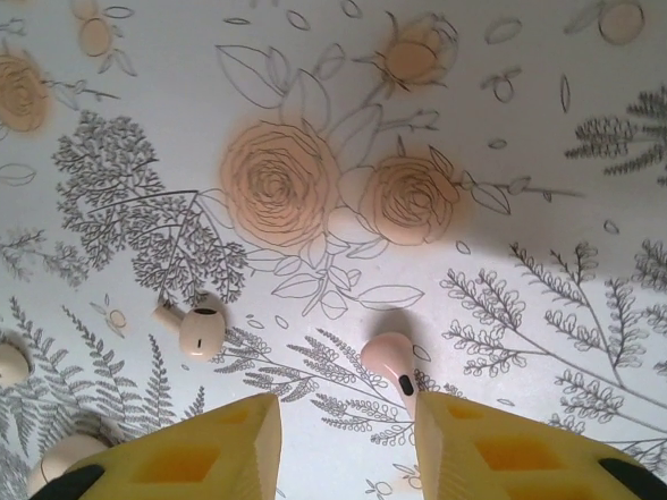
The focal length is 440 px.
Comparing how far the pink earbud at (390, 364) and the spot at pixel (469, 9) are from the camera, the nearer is the spot at pixel (469, 9).
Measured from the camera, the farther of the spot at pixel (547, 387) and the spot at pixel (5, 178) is the spot at pixel (5, 178).
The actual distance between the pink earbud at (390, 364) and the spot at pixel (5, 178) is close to 16.5 cm.
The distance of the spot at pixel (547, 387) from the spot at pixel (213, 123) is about 13.0 cm.
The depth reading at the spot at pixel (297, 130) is 13.2 cm.
